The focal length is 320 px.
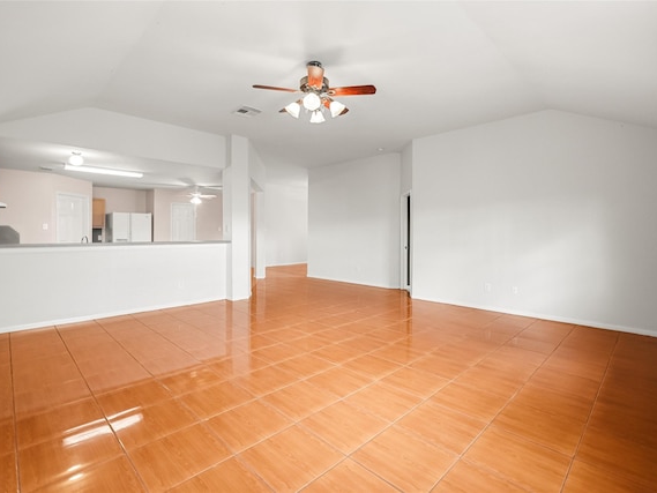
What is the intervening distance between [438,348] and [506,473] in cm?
195

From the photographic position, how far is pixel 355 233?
814cm

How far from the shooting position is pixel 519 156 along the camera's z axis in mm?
5156

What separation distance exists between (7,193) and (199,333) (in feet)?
18.6

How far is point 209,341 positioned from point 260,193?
18.6 feet

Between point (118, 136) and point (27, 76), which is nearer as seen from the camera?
point (27, 76)

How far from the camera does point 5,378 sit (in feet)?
8.87

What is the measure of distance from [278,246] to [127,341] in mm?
8401

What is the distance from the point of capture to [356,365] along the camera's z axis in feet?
10.2

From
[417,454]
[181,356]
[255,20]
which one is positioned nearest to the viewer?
[417,454]

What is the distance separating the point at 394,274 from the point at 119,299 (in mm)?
5385

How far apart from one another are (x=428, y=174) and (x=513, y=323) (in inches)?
117

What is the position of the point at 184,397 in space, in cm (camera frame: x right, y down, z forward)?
(-110, 115, 243)

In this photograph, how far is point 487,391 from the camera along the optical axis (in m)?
2.62

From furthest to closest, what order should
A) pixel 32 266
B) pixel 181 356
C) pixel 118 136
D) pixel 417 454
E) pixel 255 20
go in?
pixel 118 136
pixel 32 266
pixel 181 356
pixel 255 20
pixel 417 454

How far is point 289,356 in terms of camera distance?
3.32 m

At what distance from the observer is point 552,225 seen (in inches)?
191

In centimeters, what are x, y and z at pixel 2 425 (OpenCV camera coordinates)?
(-210, 115, 203)

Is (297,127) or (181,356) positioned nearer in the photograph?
(181,356)

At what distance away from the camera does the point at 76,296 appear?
4.44 m

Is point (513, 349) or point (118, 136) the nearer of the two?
point (513, 349)

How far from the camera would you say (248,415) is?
7.27 ft

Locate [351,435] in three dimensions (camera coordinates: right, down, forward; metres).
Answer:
(0.14, 1.17, 2.01)
